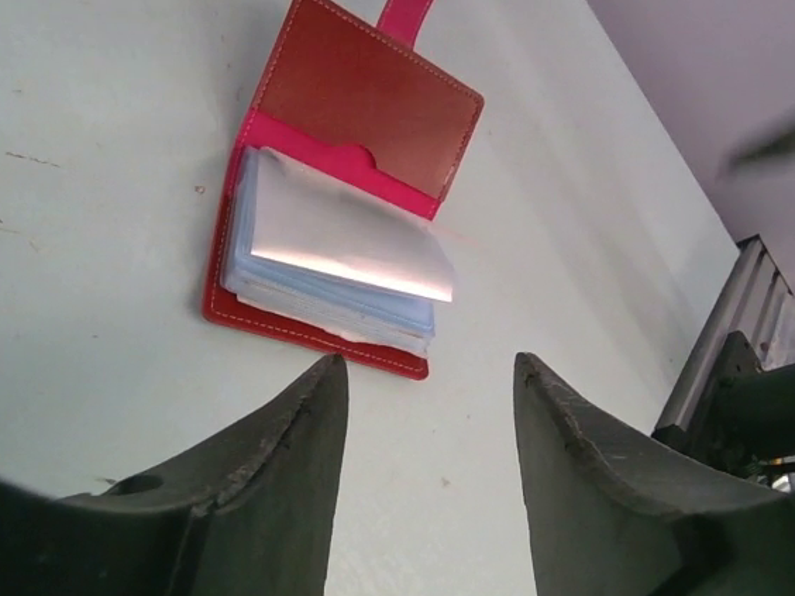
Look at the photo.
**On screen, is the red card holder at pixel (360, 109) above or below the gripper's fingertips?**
Above

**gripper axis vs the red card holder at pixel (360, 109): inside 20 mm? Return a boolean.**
False

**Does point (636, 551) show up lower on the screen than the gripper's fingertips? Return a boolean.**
True

